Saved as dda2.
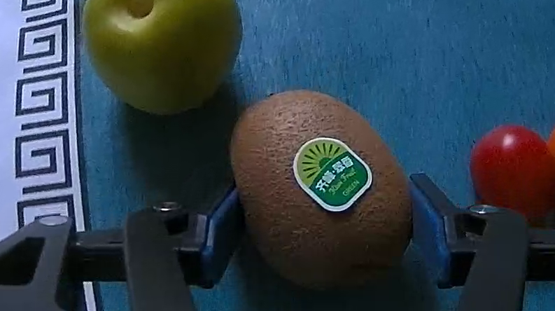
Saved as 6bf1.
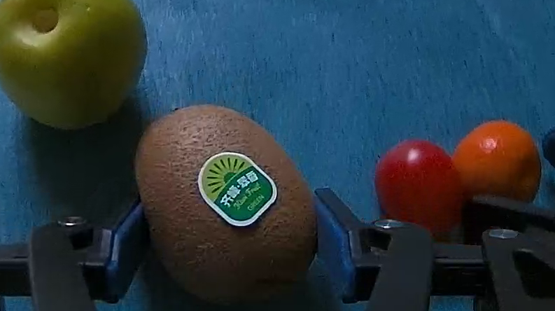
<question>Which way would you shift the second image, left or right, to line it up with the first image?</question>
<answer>Right</answer>
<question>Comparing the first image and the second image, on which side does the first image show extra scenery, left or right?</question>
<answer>Left</answer>
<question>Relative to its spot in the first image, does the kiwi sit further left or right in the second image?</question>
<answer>Left</answer>
